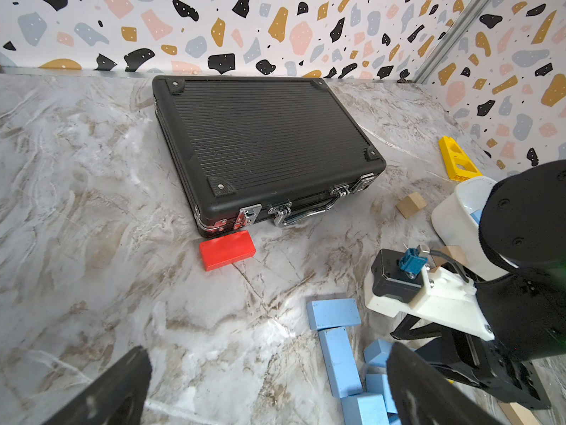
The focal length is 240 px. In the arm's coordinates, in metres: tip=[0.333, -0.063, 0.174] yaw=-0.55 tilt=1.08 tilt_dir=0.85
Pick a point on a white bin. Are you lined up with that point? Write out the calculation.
White bin: pixel (455, 225)
Going straight down, the gripper lands at: (217, 375)
Gap right in the image ≈ 0.351 m
Gap up in the image ≈ 0.196 m
Image right, in the arm's axes = (cos(yaw), sin(yaw)) = (cos(-0.55), sin(-0.55)) = (0.853, -0.523)
Image up, in the arm's axes = (-sin(yaw), cos(yaw)) = (0.523, 0.853)
Move = gap right × image right + gap up × image up = 0.351 × (0.853, -0.523) + 0.196 × (0.523, 0.853) = (0.402, -0.016) m
Target = tip + move = (0.333, -0.063) + (0.402, -0.016) = (0.735, -0.079) m
Distance to move = √(0.402² + (-0.016)²) = 0.402 m
Lined up (within 0.02 m)? 0.402 ≥ 0.02, so no
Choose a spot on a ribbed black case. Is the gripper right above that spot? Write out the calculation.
Ribbed black case: pixel (273, 152)
Going straight down, the gripper lands at: (217, 375)
Gap right in the image ≈ 0.035 m
Gap up in the image ≈ 0.223 m
Image right, in the arm's axes = (cos(yaw), sin(yaw)) = (cos(-0.55), sin(-0.55)) = (0.853, -0.523)
Image up, in the arm's axes = (-sin(yaw), cos(yaw)) = (0.523, 0.853)
Move = gap right × image right + gap up × image up = 0.035 × (0.853, -0.523) + 0.223 × (0.523, 0.853) = (0.146, 0.172) m
Target = tip + move = (0.333, -0.063) + (0.146, 0.172) = (0.479, 0.109) m
Distance to move = √(0.146² + 0.172²) = 0.226 m
Lined up (within 0.02 m)? 0.226 ≥ 0.02, so no
